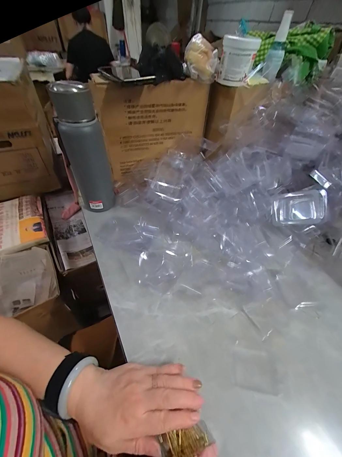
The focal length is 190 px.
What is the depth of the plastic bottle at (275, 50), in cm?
43.2
